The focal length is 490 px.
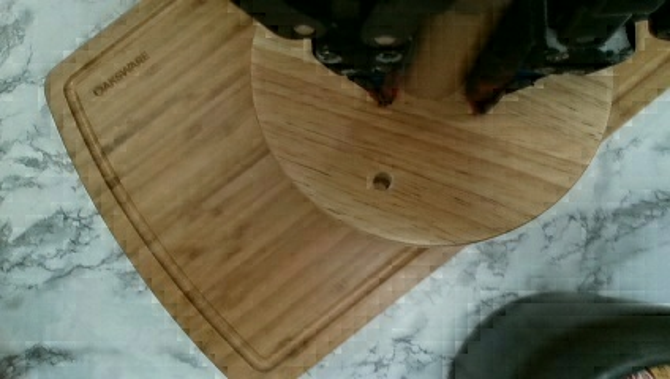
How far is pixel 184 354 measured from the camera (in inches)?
13.58

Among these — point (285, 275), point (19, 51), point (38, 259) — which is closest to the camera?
point (285, 275)

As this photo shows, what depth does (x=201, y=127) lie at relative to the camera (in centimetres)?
35.1

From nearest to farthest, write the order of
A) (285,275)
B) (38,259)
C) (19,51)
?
(285,275)
(38,259)
(19,51)

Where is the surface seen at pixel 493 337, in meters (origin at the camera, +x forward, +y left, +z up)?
(0.286, -0.088, -0.089)

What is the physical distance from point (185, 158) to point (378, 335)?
0.184 metres

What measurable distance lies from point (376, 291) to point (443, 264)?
1.88 inches

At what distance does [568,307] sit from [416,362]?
0.115 m

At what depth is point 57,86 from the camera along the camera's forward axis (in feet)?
1.223

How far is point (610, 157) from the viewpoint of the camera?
342 mm

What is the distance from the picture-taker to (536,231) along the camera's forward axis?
0.339 meters

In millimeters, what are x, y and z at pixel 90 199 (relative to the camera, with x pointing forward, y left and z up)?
(369, 189, -12)

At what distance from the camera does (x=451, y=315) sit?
13.08 inches

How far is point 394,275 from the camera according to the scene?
325mm

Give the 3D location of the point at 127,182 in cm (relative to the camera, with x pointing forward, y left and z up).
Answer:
(35.1, 15.4, 0.1)

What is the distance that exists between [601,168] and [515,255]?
0.281 ft

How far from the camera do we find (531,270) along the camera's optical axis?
335mm

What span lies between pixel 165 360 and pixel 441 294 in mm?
199

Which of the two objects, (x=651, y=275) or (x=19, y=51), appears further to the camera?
(x=19, y=51)

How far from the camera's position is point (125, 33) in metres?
0.371

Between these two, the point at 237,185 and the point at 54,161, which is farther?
the point at 54,161

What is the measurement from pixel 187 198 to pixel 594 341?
0.263m

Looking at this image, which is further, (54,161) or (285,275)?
(54,161)
